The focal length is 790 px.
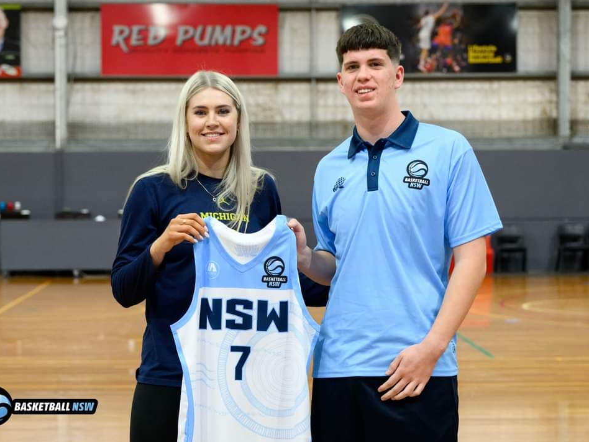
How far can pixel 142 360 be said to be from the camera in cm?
249

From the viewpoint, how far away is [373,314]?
215cm

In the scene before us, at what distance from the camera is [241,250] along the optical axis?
95.0 inches

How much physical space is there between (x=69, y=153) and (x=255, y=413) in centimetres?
1286

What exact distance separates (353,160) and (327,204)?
0.49ft

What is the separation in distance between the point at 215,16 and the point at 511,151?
598 cm

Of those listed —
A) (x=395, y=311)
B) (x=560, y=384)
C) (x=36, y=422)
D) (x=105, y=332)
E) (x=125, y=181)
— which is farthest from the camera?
(x=125, y=181)

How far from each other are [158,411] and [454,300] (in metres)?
0.96

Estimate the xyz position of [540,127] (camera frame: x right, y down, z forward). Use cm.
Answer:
(462, -177, 1482)

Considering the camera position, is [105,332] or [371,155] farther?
[105,332]

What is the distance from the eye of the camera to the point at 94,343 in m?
7.64

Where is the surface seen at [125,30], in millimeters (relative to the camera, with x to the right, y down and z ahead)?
(-3099, -3491, 14400)

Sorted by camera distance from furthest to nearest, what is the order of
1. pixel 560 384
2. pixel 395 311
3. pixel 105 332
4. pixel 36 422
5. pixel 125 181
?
pixel 125 181 > pixel 105 332 > pixel 560 384 > pixel 36 422 > pixel 395 311

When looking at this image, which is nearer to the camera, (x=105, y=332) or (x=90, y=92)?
(x=105, y=332)

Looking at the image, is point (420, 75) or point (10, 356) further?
point (420, 75)

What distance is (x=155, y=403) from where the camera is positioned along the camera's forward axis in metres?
2.38

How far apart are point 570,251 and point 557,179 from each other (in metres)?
1.37

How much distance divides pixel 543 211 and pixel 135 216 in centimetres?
1319

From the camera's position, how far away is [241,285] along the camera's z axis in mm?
2408

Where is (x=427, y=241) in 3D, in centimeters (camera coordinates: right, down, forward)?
(36, 6, 216)

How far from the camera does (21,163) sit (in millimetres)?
14367

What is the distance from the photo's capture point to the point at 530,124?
14795 millimetres

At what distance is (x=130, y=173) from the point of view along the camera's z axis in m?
14.5
